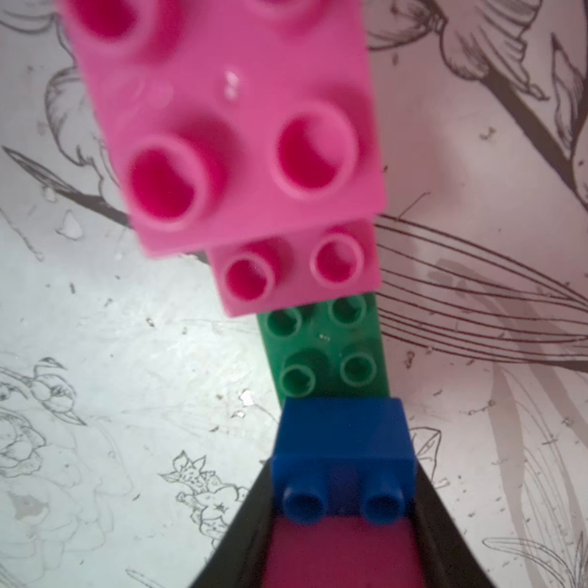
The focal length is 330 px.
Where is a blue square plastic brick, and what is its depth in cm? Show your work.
Location: (337, 448)
Edges: (271, 460), (416, 460)
Apparent size = 416 - 271 = 145 px
Physical size ~ 3.1 cm
Depth = focal length * physical size / apparent size = 330 * 3.1 / 145 = 7.1 cm
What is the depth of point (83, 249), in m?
0.099
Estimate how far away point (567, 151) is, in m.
0.096
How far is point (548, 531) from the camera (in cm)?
13.7
